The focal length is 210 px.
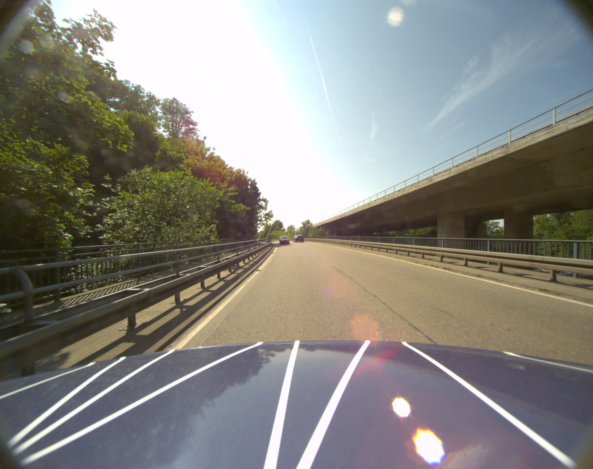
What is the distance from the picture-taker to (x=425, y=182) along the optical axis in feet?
74.8

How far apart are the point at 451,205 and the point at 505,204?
4.55 m

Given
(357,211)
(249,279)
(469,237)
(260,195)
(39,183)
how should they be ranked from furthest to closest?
(469,237) → (260,195) → (357,211) → (249,279) → (39,183)

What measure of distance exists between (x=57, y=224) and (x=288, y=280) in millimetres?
6836

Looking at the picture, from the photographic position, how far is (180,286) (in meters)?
4.76

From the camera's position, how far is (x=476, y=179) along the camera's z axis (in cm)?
1991

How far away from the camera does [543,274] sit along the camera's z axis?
5.17 m

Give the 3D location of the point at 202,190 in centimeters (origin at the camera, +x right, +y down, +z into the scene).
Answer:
(-621, -304, 1361)

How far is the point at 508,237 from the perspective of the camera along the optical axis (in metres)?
28.2

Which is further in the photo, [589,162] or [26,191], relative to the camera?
[589,162]

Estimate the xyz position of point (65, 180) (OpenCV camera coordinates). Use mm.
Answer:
(-6990, -1679, 6260)

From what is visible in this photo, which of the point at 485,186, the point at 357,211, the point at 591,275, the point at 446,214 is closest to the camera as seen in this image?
the point at 591,275

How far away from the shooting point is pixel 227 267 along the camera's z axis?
723cm

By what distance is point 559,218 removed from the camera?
7470cm

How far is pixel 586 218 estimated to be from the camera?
62.6 metres

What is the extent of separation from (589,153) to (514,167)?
3.69 metres

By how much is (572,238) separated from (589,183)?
247ft

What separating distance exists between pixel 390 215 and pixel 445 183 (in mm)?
16020

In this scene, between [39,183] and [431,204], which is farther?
[431,204]

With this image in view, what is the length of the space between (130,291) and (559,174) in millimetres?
26698

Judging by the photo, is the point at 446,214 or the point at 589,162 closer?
the point at 589,162

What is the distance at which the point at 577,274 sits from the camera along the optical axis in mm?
4584

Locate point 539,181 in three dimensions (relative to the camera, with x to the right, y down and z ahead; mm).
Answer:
(19270, -4376, 16580)
